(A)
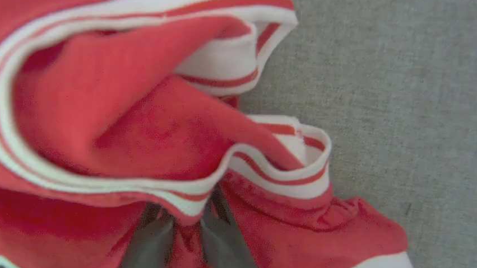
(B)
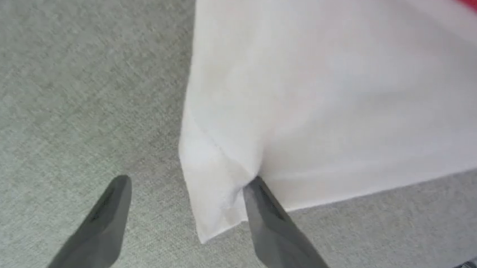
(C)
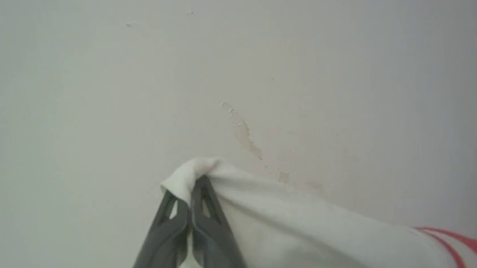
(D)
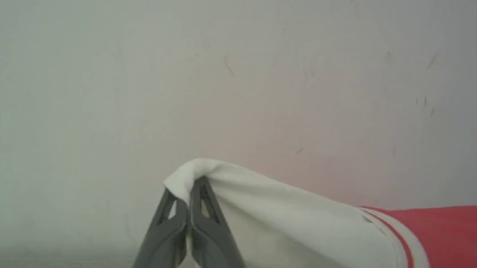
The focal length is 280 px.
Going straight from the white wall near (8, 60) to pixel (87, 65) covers 8.9 centimetres.
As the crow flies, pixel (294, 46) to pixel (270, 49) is 2.9 centimetres.
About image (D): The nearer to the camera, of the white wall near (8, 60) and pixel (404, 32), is the white wall near (8, 60).
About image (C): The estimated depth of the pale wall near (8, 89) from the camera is 33.7 centimetres.
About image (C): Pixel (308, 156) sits 44.7 centimetres from the camera.
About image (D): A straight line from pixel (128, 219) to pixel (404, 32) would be 44.1 centimetres long.
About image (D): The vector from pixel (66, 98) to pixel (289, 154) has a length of 30.1 centimetres.
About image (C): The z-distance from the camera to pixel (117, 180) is 36.0 centimetres.
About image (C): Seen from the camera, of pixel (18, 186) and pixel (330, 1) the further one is pixel (330, 1).
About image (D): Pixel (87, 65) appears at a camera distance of 29.7 centimetres.
